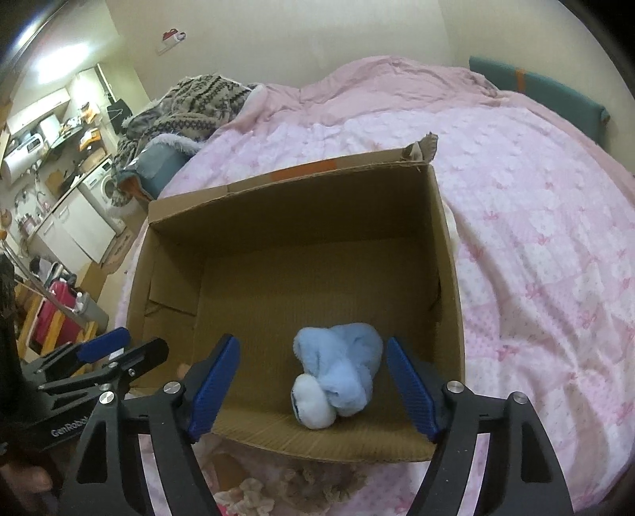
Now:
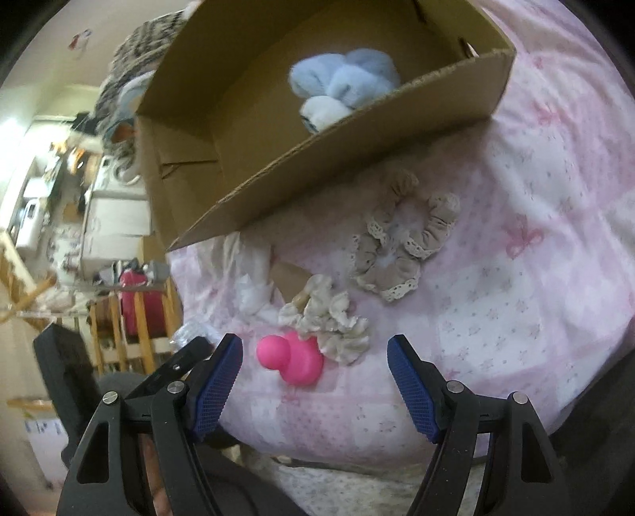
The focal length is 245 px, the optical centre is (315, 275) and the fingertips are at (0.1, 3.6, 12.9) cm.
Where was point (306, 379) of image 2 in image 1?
out of view
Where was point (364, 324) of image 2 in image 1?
out of view
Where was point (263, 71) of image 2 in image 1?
[273, 268]
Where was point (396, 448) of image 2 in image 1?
out of view
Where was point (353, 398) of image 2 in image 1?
out of view
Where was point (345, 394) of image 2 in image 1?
out of view
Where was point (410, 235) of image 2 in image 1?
[331, 490]
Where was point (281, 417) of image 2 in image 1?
out of view
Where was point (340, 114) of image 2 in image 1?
[322, 414]
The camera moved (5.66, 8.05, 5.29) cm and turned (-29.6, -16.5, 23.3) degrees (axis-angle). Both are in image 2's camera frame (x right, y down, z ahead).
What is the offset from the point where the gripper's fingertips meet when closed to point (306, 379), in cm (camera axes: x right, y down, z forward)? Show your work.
In image 1: out of view, so can't triangulate
Estimated depth ≈ 17.2 cm
Right of the camera ≈ -0.6 cm
Down from the camera ≈ 7.8 cm
From the fingertips = (right, down, depth) − fingertips = (-0.6, 7.8, 17.2) − (0.1, 3.6, 12.9) = (-0.7, 4.2, 4.3) cm
Between the fingers? no
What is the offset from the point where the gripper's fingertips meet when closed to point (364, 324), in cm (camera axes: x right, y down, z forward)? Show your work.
In image 1: out of view, so can't triangulate
Estimated depth ≈ 15.2 cm
Right of the camera = (x − centre x) × depth / focal length = (364 − 315) × 15.2 / 245 = 3.0 cm
Down from the camera = (y − centre y) × depth / focal length = (324 − 275) × 15.2 / 245 = 3.0 cm
From the fingertips = (right, down, depth) − fingertips = (3.0, 3.0, 15.2) − (0.1, 3.6, 12.9) = (2.9, -0.6, 2.3) cm
Between the fingers? no
